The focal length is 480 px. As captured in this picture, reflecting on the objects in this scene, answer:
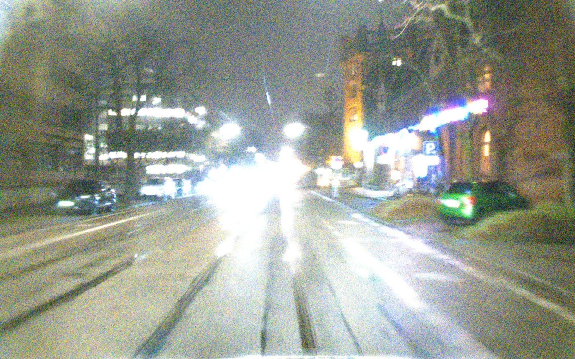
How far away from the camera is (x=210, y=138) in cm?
6606

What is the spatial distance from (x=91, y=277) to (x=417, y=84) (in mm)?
17048

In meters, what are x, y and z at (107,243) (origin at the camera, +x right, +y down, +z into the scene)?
(-4.58, 1.58, 12.00)

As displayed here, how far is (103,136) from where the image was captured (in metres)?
33.0

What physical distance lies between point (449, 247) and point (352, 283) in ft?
17.8

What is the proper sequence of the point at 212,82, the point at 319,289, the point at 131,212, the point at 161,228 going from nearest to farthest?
the point at 319,289
the point at 161,228
the point at 131,212
the point at 212,82

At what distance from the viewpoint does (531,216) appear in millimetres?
12053

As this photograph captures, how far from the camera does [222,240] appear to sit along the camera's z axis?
40.6 feet

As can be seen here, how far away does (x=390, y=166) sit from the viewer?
22524mm

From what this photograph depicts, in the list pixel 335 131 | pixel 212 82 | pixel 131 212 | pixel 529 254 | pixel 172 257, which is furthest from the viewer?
pixel 335 131

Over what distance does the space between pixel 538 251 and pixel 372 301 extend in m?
6.55

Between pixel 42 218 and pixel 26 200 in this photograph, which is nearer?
pixel 42 218

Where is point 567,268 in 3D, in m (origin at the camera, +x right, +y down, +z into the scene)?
(5.21, 1.66, 9.17)

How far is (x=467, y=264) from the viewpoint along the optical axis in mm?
9610

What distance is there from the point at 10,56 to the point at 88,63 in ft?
38.3

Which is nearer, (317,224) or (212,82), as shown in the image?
(317,224)

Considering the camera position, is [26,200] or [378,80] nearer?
[378,80]

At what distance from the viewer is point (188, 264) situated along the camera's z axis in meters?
9.00

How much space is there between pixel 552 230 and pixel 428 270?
479cm

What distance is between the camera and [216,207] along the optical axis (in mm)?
72179

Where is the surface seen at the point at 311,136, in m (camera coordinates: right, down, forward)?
(1.57, -3.21, 40.14)

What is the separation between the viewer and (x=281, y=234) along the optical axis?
45.9ft

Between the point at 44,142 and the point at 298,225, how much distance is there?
37.2m
